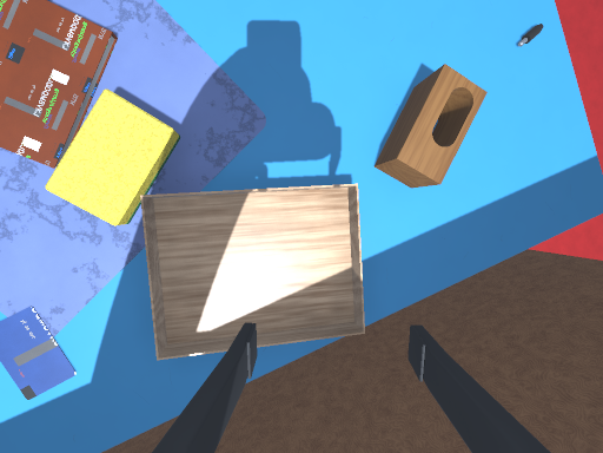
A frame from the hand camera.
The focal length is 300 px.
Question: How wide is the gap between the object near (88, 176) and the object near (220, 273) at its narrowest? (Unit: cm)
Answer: around 0.5 centimetres

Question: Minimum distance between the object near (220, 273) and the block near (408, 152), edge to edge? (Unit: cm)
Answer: around 3.8 centimetres

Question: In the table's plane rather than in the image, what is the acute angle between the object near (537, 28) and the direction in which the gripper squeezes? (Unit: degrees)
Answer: around 41°

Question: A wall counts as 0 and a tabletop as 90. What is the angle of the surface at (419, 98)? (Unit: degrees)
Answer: around 0°

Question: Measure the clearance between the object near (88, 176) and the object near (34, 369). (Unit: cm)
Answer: around 12.0 centimetres

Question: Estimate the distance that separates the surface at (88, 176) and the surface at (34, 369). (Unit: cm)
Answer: around 21.3 centimetres

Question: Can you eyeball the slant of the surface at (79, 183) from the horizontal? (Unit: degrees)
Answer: around 0°

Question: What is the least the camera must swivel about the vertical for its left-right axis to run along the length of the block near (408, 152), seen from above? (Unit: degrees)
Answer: around 63°

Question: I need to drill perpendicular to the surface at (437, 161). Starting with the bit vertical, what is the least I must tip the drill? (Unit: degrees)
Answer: around 0°

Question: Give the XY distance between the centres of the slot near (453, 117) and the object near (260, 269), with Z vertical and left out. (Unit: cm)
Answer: around 24.7 centimetres

